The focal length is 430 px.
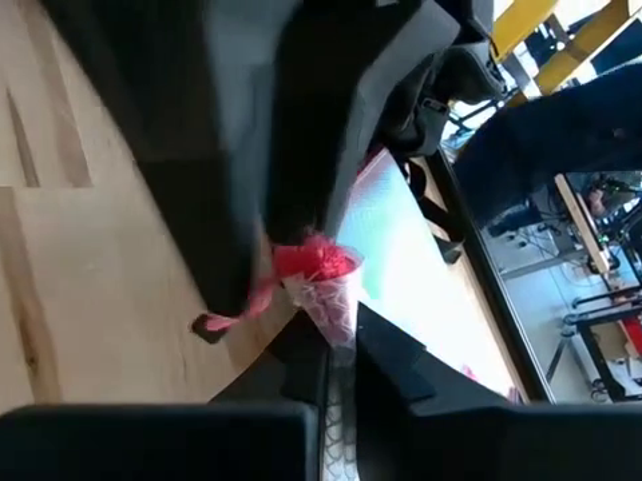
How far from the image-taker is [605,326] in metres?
4.137

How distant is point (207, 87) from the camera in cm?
7.4

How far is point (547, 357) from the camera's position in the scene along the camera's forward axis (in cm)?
351.3

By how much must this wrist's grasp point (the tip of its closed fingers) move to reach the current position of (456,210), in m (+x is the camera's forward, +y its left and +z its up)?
(0.443, -0.165, 0.057)

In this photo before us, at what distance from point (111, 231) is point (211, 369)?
79 mm

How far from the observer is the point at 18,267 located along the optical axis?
0.506 ft

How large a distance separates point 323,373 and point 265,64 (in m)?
0.058

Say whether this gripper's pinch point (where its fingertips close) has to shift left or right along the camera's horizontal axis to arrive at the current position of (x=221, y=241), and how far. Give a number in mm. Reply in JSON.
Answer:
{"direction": "left", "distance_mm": 23}

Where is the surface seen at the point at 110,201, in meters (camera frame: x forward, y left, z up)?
(0.194, 0.098, 0.018)

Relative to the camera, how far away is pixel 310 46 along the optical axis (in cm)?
12.1

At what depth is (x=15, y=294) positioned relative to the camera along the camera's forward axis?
150 mm

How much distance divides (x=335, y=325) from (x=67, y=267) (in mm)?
135

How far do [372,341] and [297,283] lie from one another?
0.85 inches

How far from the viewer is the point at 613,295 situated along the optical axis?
14.204 feet

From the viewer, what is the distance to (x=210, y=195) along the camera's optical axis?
0.266 feet

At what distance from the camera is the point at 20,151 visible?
0.170 m

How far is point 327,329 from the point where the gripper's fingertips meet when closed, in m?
0.026

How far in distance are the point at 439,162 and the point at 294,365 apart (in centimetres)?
53.3

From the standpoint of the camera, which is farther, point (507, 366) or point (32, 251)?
point (507, 366)

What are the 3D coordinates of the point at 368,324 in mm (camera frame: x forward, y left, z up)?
(86, -9, -16)

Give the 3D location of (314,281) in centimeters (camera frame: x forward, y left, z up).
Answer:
(9.0, 0.1, -0.8)

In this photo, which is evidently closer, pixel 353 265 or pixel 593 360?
pixel 353 265

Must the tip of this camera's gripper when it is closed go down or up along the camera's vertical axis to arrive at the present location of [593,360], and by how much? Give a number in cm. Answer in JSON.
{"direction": "down", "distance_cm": 110.6}

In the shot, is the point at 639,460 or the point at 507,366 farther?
the point at 507,366

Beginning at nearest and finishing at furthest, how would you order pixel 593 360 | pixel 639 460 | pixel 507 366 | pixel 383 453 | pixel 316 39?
pixel 639 460 → pixel 383 453 → pixel 316 39 → pixel 507 366 → pixel 593 360

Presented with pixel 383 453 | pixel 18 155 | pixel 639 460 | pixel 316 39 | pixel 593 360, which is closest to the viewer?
pixel 639 460

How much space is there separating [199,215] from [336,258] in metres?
0.029
